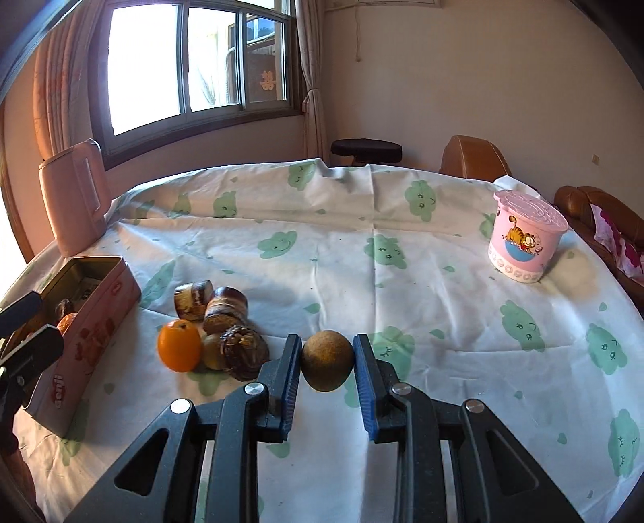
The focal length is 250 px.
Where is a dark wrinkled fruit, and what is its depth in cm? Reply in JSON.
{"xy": [244, 351], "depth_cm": 14.1}
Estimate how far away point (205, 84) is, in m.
1.097
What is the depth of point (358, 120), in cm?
202.5
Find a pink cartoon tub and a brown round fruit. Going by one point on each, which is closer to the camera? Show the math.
Pink cartoon tub: at (528, 227), depth: about 18.8 cm
Brown round fruit: at (327, 360), depth: about 10.5 cm
Compare the depths: 10.5 < 18.8
Closer: brown round fruit
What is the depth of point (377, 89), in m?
1.767
